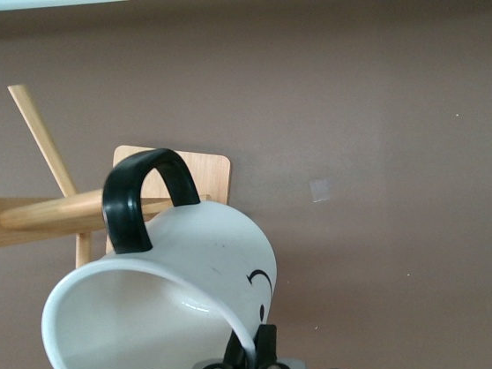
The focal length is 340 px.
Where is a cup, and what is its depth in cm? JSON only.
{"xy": [186, 280], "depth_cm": 12.5}
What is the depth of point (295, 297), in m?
0.477
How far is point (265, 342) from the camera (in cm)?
14.2
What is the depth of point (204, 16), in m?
0.465
